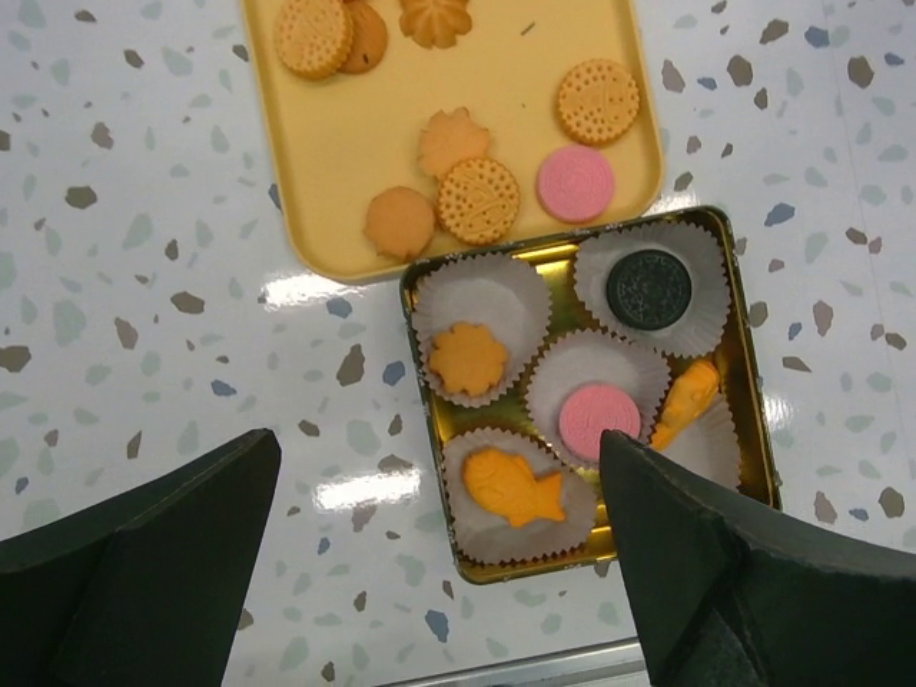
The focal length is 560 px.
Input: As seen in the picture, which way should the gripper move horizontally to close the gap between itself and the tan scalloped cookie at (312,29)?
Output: Left.
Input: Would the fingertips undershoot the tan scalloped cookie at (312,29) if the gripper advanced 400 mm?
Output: No.
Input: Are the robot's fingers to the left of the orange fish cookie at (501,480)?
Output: Yes.
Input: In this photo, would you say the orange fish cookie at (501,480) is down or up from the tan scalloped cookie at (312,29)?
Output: Down.
